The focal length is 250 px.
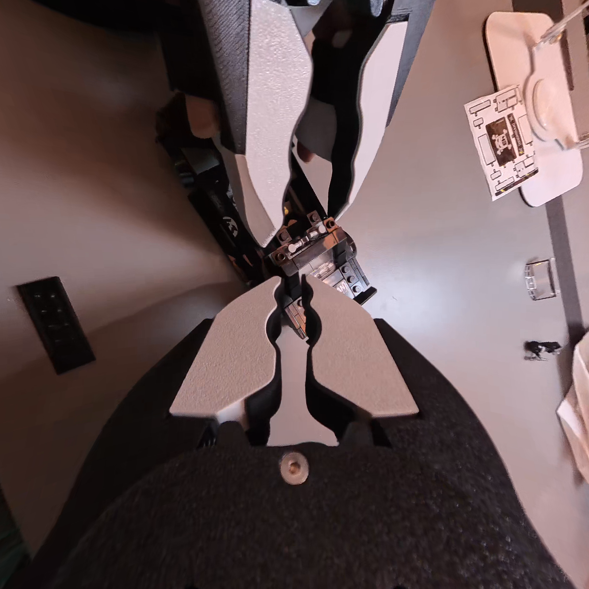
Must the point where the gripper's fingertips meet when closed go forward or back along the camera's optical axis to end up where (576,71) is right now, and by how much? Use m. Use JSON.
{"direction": "forward", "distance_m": 0.223}

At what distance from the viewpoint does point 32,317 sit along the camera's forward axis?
125 millimetres

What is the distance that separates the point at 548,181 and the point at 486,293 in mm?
196

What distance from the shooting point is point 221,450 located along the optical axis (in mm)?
52

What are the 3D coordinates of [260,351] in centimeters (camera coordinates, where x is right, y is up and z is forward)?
(-1.1, -1.9, 8.1)

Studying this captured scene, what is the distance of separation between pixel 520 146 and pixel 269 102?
360 millimetres

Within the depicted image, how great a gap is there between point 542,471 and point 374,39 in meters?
0.492

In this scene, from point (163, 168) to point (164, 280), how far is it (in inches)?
2.71

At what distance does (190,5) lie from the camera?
0.217 ft

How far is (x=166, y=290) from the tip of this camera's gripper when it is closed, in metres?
0.078

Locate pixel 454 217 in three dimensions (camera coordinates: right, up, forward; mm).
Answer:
(165, 80, 256)

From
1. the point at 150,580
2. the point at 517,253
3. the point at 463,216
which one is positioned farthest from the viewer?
the point at 517,253

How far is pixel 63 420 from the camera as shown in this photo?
13.0cm

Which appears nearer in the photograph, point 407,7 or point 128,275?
point 407,7

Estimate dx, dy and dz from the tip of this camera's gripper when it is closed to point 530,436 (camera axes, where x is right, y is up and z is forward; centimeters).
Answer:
(29.4, -18.5, 16.4)

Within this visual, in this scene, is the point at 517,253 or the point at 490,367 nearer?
the point at 490,367

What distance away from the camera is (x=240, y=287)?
16.9 cm

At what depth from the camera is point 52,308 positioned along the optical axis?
0.129m

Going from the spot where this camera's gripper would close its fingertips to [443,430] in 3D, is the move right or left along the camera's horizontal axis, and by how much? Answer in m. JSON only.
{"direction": "right", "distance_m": 0.036}

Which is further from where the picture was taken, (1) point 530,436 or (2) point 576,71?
(2) point 576,71

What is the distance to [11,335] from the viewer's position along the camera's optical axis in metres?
0.122

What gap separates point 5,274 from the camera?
122mm

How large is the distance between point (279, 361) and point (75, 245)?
0.135 meters

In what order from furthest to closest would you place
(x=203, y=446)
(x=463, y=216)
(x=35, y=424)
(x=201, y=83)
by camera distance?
1. (x=463, y=216)
2. (x=35, y=424)
3. (x=201, y=83)
4. (x=203, y=446)

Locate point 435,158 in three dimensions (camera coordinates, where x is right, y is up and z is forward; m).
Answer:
(0.141, 0.136, 0.246)

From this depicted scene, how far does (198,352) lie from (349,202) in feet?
0.394

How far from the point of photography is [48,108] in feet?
0.427
